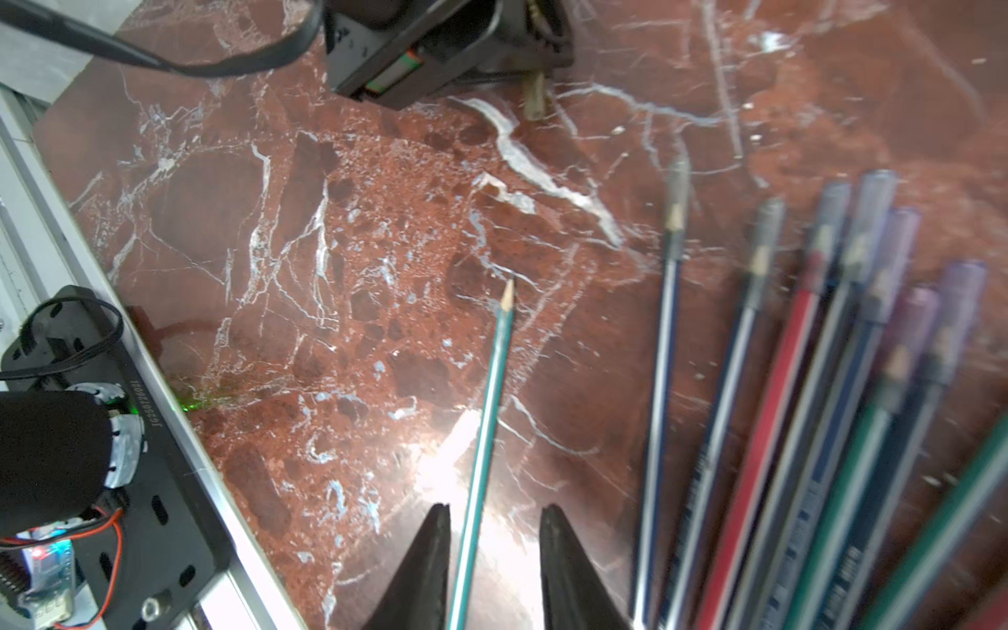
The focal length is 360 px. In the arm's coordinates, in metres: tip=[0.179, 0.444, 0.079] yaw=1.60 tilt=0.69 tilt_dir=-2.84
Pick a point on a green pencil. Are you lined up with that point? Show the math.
Green pencil: pixel (505, 313)
Spot straight below the gripper: (527, 469)
Error right in the picture: about -0.009 m
Error up in the picture: about 0.066 m
Picture right, in the arm's axes = (cos(yaw), sin(yaw)) = (cos(1.60), sin(1.60)) = (-0.029, 1.000)
Picture up, in the arm's axes = (-sin(yaw), cos(yaw)) = (-1.000, -0.029)
Move = error right * picture right + error up * picture up = -0.009 * (-0.029, 1.000) + 0.066 * (-1.000, -0.029) = (-0.066, -0.011) m
Target = tip + move = (0.179, 0.444) + (-0.066, -0.011) = (0.113, 0.433) m
Length of the move = sqrt((-0.066)^2 + (-0.011)^2) = 0.067 m
Lined up (within 0.02 m)? 0.067 >= 0.02, so no
